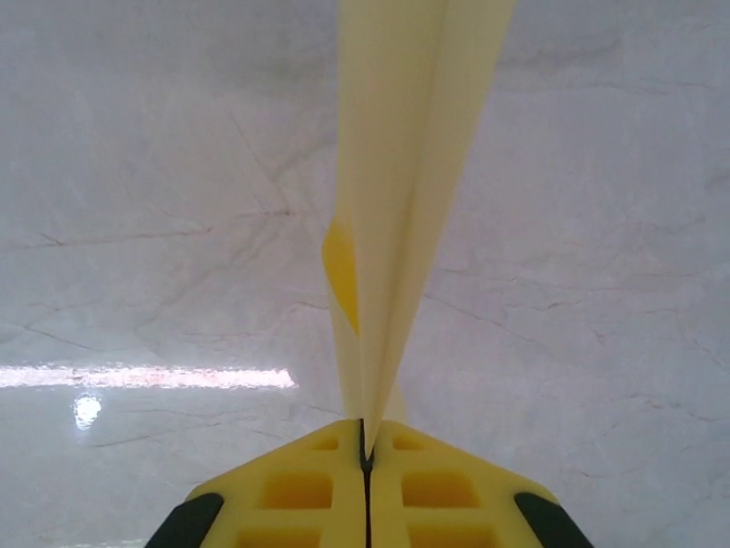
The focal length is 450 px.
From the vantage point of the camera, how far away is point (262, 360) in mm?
227

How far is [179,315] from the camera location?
208 millimetres

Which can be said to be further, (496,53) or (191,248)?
(496,53)

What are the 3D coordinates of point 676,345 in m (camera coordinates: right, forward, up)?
(0.234, 0.327, -0.051)

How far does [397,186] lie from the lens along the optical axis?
228 mm

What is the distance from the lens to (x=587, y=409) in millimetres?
315

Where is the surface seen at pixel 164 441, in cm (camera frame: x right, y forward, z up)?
(-9.7, 22.2, -8.3)

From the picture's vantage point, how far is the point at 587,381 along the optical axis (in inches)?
12.11

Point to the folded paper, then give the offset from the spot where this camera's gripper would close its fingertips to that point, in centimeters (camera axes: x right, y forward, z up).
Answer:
[405,170], offset (2.2, 13.4, 8.8)

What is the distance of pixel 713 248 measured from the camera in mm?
311

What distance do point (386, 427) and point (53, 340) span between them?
17.6 centimetres

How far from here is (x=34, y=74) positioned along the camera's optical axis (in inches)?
6.55

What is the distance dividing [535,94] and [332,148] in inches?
4.49

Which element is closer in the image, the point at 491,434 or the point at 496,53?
the point at 496,53

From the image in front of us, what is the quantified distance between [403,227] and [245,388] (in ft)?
0.381

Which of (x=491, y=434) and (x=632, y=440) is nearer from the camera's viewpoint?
(x=491, y=434)

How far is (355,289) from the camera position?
233mm

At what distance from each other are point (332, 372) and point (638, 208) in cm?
21.5
